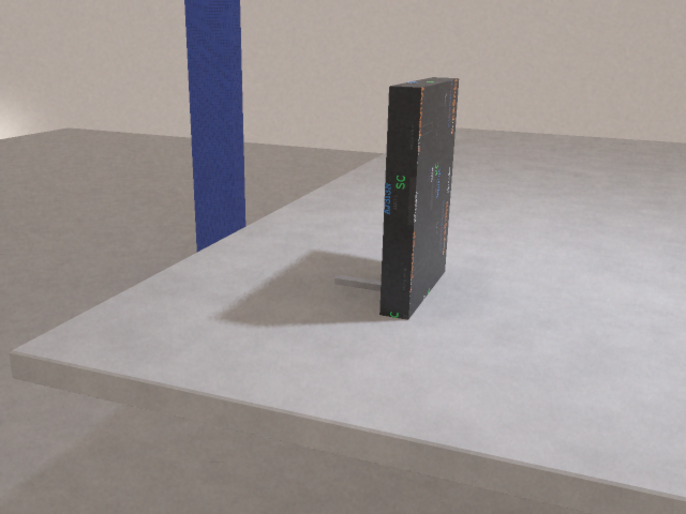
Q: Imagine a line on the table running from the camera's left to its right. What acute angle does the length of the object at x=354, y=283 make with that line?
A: 21 deg.
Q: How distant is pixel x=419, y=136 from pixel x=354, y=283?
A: 22 cm.
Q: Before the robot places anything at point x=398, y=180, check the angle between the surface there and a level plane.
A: 90 deg.
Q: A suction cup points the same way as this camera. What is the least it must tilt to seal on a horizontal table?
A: 72 deg.
